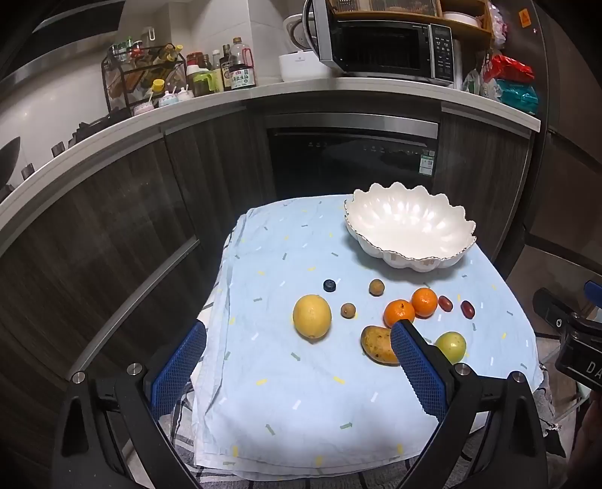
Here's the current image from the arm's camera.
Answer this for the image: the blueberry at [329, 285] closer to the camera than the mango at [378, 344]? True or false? False
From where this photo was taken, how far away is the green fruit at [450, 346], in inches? It's roughly 9.1 in from the lens.
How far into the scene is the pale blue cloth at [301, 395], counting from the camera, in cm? It's about 25.0 cm away.
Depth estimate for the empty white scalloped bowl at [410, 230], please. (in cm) 48.0 cm or so.
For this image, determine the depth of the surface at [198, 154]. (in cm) That's 57.0 cm.
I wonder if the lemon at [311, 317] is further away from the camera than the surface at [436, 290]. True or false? False
